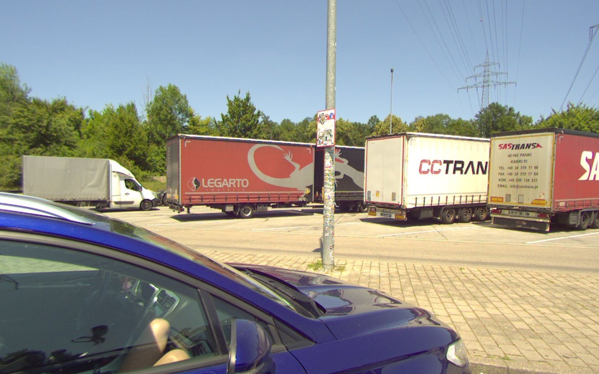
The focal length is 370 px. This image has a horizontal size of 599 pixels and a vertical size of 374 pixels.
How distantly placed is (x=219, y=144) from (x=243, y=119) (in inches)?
1019

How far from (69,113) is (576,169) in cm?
4753

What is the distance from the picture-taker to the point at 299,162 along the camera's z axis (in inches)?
816

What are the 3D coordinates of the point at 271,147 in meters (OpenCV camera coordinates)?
(-1.55, -2.01, 19.70)

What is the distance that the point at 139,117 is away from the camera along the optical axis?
44836 millimetres

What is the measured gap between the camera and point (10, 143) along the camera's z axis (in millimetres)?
35021

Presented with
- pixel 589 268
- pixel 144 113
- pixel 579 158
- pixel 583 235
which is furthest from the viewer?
pixel 144 113

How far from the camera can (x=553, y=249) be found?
10.6 m

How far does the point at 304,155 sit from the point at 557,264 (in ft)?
47.0

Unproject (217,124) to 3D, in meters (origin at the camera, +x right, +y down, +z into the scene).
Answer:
(-10.32, -7.51, 45.69)

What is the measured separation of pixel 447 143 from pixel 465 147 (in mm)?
1469

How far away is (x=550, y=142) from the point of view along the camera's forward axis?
14633 millimetres

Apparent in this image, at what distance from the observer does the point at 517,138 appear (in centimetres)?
1576

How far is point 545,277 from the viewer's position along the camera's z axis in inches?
244

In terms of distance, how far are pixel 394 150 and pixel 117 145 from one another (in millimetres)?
29565

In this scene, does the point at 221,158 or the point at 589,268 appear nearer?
the point at 589,268

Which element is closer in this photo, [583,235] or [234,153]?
[583,235]

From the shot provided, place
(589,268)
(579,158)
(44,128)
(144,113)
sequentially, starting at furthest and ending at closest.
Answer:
(144,113) > (44,128) > (579,158) > (589,268)

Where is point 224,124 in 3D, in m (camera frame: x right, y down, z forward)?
(-9.09, -7.19, 44.08)

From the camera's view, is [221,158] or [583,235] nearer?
[583,235]

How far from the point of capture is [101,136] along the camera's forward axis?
126 feet

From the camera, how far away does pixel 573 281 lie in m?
5.91

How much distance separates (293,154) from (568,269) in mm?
14556
